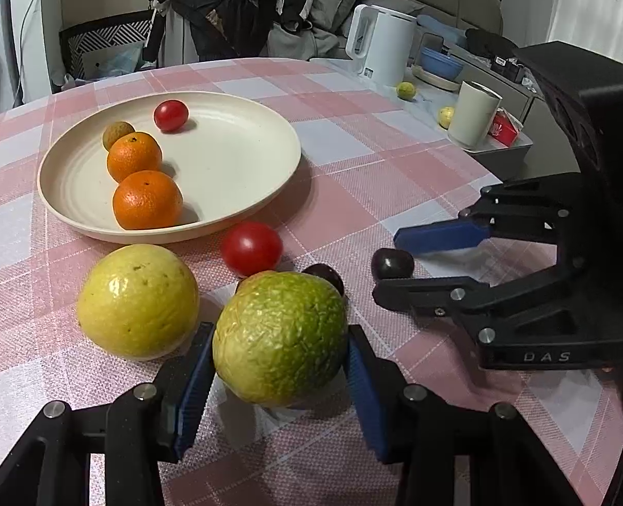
Next: the cup at column 474, row 115 or the bumpy green fruit at column 278, row 317, which is closer to the camera? -> The bumpy green fruit.
Roughly how far is the red tomato at column 252, row 248 from the cup at column 474, row 115 in the actual scene? Round it. -> 58 cm.
Range to the white kettle at column 384, row 48? Round it. -> 70 cm.
How much farther away does the cream plate at column 237, row 157 sit than the red tomato at column 252, row 248? Round it. -> 9 cm.
Which of the two, the point at column 194, row 246 or the yellow fruit at column 138, row 301, is further from the camera? -> The point at column 194, row 246.
depth of the point at column 525, row 341
Round it. -> 10 cm.
Of the point at column 328, row 94 and the point at column 260, row 158, which lies nearer to the camera? -> The point at column 260, row 158.
